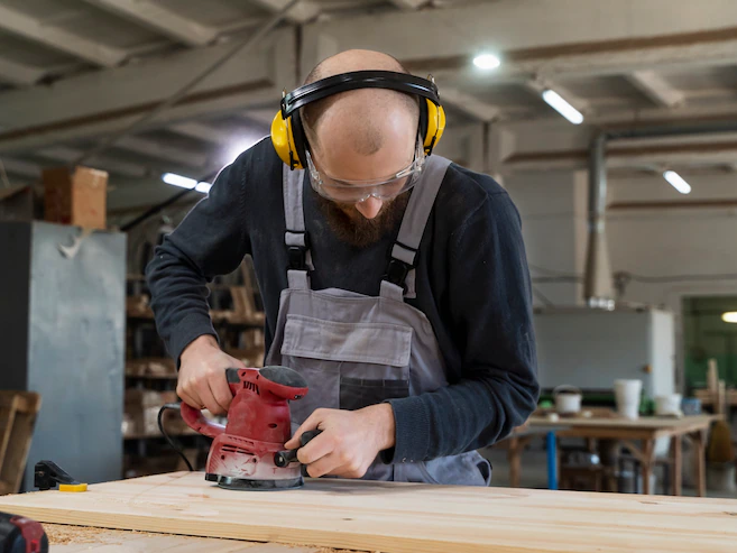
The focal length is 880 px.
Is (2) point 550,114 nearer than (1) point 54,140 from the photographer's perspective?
No

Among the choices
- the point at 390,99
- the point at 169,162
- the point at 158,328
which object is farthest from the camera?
the point at 169,162

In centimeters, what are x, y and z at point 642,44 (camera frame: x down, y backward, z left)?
(-164, -622, -193)

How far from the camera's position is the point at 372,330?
1703 millimetres

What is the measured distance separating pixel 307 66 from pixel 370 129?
18.7ft

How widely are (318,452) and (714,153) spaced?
9.18m

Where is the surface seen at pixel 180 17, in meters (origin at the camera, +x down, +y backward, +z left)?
(-2.11, -7.11, 1.53)

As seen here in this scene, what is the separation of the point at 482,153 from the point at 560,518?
9023 millimetres

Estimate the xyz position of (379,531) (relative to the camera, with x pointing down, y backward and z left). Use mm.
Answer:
(329, -1133, -14)

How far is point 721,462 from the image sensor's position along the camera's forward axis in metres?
8.61

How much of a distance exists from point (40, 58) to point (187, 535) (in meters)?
7.74

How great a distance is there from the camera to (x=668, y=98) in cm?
932

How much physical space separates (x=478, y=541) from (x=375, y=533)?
13 cm

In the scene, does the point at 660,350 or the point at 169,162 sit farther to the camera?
the point at 169,162

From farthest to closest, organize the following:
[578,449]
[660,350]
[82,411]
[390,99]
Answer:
[660,350] → [578,449] → [82,411] → [390,99]

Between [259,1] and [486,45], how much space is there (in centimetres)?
173

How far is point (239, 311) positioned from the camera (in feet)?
25.9

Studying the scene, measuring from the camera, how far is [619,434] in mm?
5772

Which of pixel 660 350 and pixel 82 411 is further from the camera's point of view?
pixel 660 350

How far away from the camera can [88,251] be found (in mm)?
5198

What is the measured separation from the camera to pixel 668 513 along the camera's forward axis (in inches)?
52.0

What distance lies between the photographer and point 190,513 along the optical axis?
1.29 meters

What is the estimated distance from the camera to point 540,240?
11.0 meters
